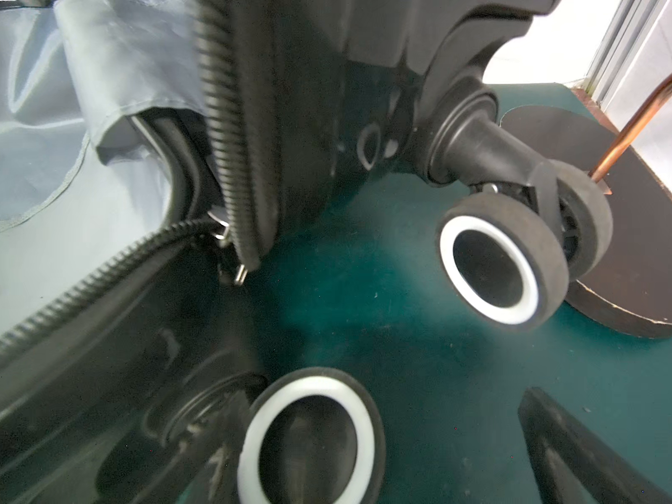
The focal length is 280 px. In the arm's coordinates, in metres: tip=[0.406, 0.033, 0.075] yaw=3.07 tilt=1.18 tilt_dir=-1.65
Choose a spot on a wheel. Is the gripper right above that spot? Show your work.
Wheel: at (597, 233)
Where the gripper would land: (373, 446)
Gap right in the picture ≈ 0.082 m
Gap up in the picture ≈ 0.048 m
Picture right, in the arm's axes = (cos(yaw), sin(yaw)) = (cos(3.07), sin(3.07)) = (-0.997, 0.072)
Picture up, in the arm's axes = (-sin(yaw), cos(yaw)) = (-0.072, -0.997)
Move = gap right * picture right + gap up * picture up = 0.082 * (-0.997, 0.072) + 0.048 * (-0.072, -0.997) = (-0.085, -0.042) m
New position = tip + move = (0.406, 0.033) + (-0.085, -0.042) = (0.321, -0.009) m
Distance to move = sqrt((-0.085)^2 + (-0.042)^2) = 0.095 m
Lined up (within 0.02 m)? 0.095 >= 0.02, so no
